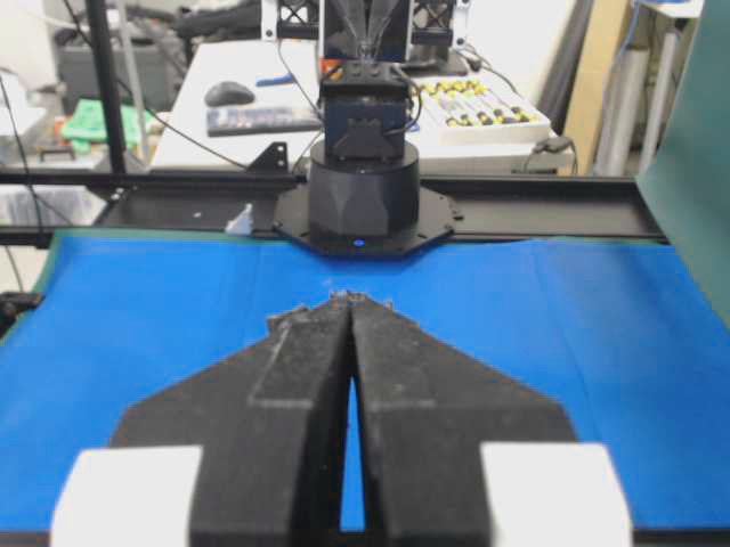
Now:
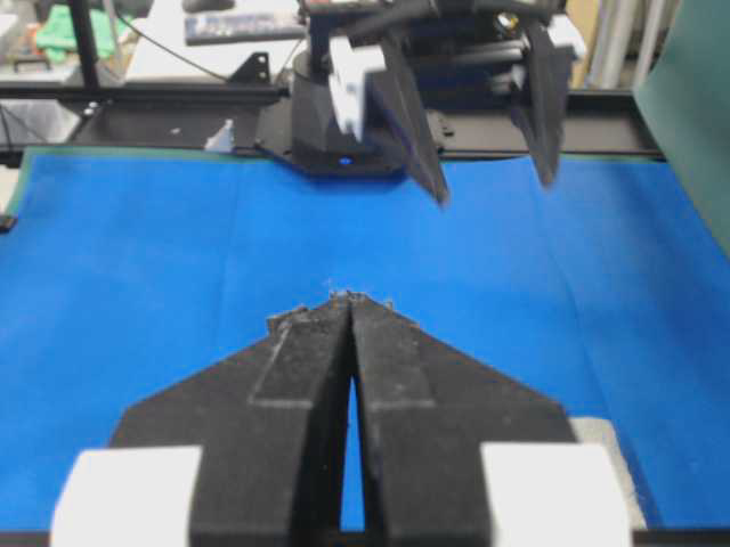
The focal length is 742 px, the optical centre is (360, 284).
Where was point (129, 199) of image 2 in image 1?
[152, 278]
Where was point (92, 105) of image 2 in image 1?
[119, 191]
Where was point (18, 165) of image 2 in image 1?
[47, 246]
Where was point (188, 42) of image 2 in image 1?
[210, 134]
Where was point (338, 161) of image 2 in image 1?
[352, 243]
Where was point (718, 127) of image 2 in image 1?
[717, 211]
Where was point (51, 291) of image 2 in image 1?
[75, 364]
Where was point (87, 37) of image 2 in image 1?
[117, 128]
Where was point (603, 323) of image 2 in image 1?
[612, 398]
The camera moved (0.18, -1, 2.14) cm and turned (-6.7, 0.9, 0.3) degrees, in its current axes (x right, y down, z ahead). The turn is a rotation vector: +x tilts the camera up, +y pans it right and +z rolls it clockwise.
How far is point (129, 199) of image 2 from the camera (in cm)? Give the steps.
Same point in image 1: (152, 278)
Lens distortion: small
Without the rotation = (152, 278) rotated by (6.7, -0.9, -0.3) degrees = (137, 192)
Parallax in x = 137 - 129 = 8 px, too small to triangulate
Depth: about 72.7 cm
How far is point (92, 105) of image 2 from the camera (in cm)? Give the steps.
Same point in image 1: (119, 191)
Lens distortion: small
Without the rotation = (119, 191) rotated by (6.7, -0.9, -0.3) degrees = (100, 102)
Parallax in x = 100 - 92 = 8 px, too small to triangulate
Depth: about 89.7 cm
